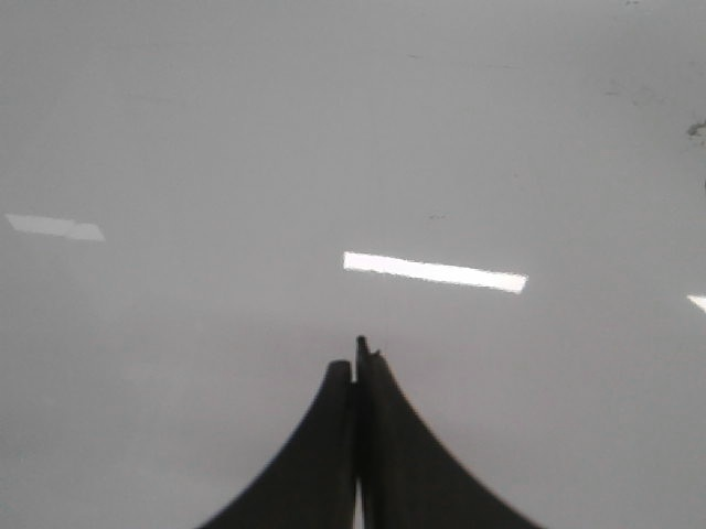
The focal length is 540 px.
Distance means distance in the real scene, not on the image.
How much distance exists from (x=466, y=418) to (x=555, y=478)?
0.059 meters

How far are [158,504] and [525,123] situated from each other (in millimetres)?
319

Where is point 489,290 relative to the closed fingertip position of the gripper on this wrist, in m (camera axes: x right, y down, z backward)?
(0.080, -0.009, -0.205)

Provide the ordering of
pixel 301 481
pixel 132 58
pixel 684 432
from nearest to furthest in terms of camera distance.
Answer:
pixel 301 481 → pixel 684 432 → pixel 132 58

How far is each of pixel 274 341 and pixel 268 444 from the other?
62 millimetres

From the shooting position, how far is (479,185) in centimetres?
32.9

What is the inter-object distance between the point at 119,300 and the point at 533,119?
10.94 inches

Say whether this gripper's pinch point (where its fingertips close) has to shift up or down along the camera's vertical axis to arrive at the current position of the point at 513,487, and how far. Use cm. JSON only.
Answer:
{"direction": "down", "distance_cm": 10.2}

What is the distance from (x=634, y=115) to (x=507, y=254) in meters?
0.114

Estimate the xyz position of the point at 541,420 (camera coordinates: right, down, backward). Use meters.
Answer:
(0.110, 0.097, -0.314)

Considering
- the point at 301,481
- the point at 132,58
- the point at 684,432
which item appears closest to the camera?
the point at 301,481

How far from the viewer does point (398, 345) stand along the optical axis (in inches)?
12.68

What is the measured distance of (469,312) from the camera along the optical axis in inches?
12.63

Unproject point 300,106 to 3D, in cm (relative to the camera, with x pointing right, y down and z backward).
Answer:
(-3.1, -9.1, -34.0)

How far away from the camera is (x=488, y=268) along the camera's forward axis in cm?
32.3

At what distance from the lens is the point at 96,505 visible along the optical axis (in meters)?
0.331

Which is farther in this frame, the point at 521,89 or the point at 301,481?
the point at 521,89

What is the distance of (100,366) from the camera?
1.106 ft

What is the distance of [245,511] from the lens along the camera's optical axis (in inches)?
2.52

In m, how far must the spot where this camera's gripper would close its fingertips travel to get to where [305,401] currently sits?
0.219

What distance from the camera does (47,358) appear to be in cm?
33.9

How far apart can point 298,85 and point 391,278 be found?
0.134 m

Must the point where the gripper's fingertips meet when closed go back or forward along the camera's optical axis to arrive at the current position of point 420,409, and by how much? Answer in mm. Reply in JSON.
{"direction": "forward", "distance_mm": 202}

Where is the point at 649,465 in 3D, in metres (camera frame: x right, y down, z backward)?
(0.169, 0.121, -0.309)

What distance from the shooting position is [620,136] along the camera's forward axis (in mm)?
329

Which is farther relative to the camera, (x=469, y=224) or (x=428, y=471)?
(x=469, y=224)

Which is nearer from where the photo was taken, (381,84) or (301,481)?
(301,481)
